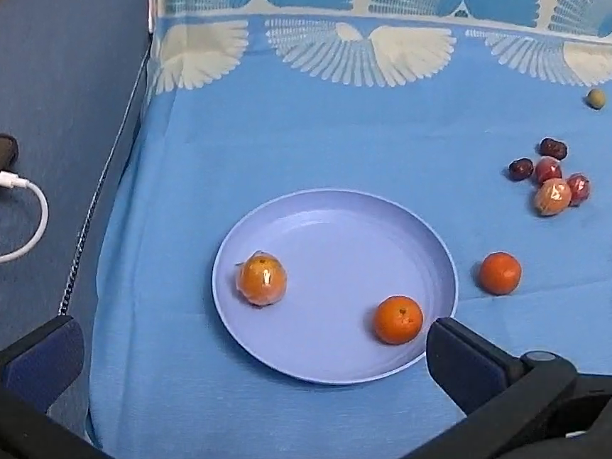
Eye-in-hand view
Query: Is the lilac plate more than 0.09 meters wide, edge to edge? Return JSON.
Result: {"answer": true}
Query: What's the depth of the orange at (398,320) in this frame (metres)? Return JSON.
Result: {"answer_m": 0.379}
Query: What's the straight distance from the lilac plate at (351,249) over to the orange at (398,320) (metres)? Return JSON.
Result: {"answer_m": 0.095}
